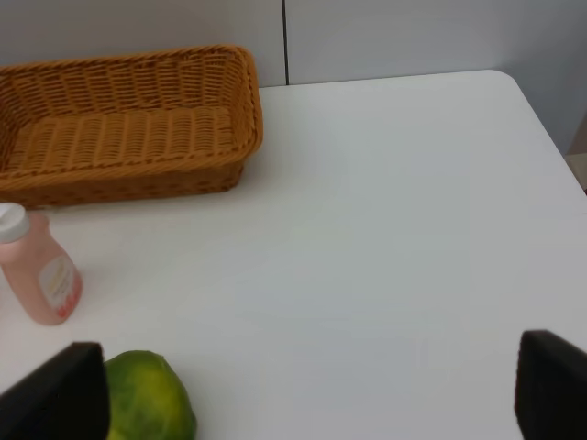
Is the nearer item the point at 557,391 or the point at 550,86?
the point at 557,391

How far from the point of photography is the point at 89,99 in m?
0.62

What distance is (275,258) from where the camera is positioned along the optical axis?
48.8 cm

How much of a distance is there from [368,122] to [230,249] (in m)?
0.23

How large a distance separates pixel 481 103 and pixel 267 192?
27.4 centimetres

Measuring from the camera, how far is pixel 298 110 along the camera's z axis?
63.8 cm

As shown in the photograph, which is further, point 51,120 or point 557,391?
point 51,120

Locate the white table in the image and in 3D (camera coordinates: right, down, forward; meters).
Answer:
(393,230), at (0.092, 0.006, 0.504)

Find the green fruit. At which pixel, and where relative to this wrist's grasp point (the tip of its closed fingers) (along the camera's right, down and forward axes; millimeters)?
(148, 400), offset (-93, 77, 220)

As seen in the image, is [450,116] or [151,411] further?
[450,116]

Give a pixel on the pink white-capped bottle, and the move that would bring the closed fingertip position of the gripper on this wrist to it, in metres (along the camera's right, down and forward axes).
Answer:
(38, 275), offset (-0.191, 0.007, 0.290)

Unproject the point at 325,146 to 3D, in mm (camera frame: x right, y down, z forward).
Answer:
(35, -83, 592)

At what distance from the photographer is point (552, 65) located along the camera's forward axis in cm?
67.2

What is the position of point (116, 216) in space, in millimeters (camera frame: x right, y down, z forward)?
(-168, -7, 532)

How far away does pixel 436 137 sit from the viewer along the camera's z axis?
1.946 feet

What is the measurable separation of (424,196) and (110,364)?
1.052 ft

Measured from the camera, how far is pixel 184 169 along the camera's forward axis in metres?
0.48

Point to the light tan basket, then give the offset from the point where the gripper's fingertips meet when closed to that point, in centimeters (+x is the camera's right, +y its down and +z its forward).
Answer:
(138, 129), offset (-17.4, -13.4, 49.2)

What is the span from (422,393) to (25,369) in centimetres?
29.7

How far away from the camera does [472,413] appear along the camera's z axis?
1.263ft

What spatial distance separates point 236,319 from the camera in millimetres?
446
